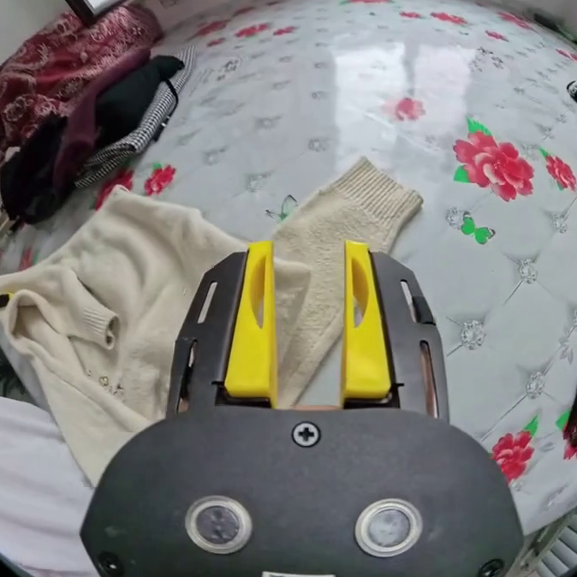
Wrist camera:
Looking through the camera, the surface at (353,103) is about 13.4 inches away.
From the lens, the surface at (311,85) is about 14.9 inches away.
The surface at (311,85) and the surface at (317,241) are 14.6 inches apart.
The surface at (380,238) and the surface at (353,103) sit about 11.1 inches from each other.
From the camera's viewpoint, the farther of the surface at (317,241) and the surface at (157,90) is the surface at (157,90).
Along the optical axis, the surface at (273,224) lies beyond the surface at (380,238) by 1.7 inches.
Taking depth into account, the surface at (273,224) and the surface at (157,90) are 22.8 inches apart.
